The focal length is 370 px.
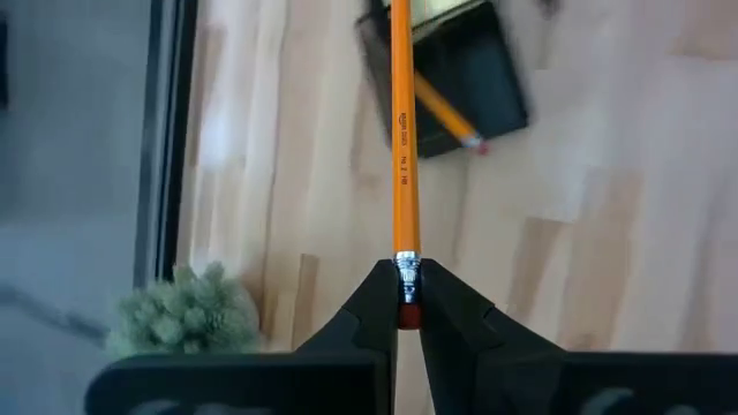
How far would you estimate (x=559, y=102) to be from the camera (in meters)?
0.317

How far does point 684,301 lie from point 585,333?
7.7 centimetres

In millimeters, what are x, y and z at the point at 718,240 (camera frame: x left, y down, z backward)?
(-266, 23, -283)

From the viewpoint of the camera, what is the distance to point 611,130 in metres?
0.305

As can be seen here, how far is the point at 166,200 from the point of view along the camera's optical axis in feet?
1.541

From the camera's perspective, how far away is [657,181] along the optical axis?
0.295 m

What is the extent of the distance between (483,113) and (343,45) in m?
0.163

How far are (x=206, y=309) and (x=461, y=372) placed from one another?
13.15 inches

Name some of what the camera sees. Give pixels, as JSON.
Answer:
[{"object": "orange pencil", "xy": [403, 150]}]

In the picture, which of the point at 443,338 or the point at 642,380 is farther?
the point at 443,338

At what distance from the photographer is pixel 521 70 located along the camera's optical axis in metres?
0.326

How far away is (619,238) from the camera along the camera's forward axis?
307 mm

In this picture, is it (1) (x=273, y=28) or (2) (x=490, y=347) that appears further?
(1) (x=273, y=28)

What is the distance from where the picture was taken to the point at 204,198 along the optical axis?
1.518ft

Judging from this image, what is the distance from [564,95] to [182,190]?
0.442 m

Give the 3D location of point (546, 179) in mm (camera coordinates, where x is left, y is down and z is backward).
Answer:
(-151, -28, -324)

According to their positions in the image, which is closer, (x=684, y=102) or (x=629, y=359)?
(x=629, y=359)

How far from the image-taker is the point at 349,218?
1.291 ft
